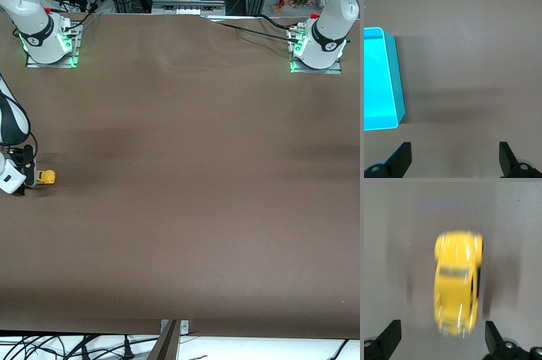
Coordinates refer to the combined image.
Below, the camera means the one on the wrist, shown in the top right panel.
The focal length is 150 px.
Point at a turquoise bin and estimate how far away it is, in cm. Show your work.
Location: (394, 82)
Edge pixels: (373, 27), (373, 129)
Apparent size = 129 - 27 = 102 px
Actual size ≈ 32.7 cm
Depth = focal length · actual size / apparent size = 150 · 32.7 / 102 = 48.1 cm
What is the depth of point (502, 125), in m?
0.617
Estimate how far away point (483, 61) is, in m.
0.560
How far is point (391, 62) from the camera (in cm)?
47.9
